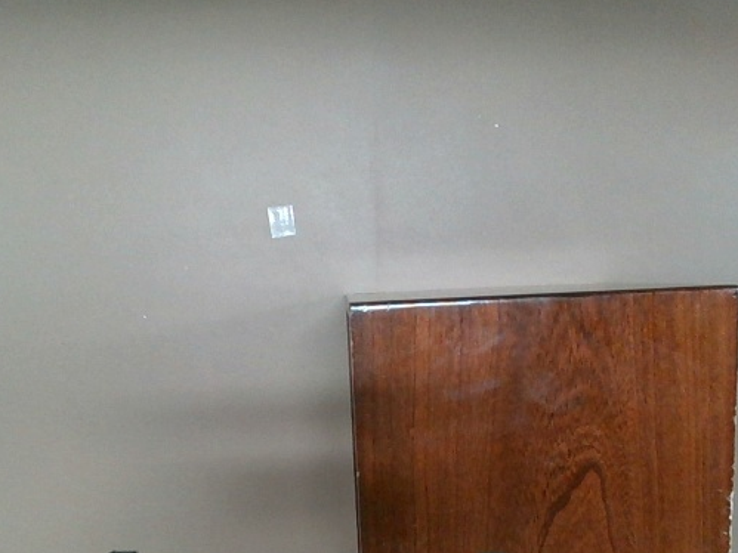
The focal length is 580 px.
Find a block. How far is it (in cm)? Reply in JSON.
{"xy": [552, 432], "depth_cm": 37.8}
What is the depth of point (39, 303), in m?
0.569
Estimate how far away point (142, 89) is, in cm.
54.7
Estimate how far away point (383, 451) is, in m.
0.378
